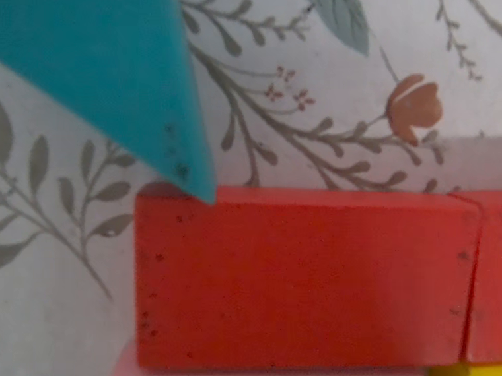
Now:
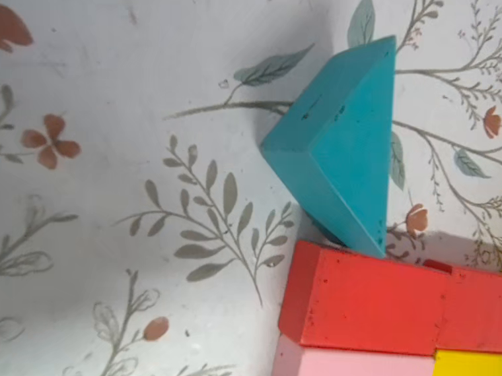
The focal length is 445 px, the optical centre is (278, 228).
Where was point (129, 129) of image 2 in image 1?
out of view
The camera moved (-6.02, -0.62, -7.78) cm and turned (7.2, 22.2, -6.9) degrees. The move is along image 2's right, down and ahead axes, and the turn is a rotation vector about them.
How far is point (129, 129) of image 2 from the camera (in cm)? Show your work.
In image 1: out of view, so can't triangulate
Depth by eye ≈ 11.9 cm
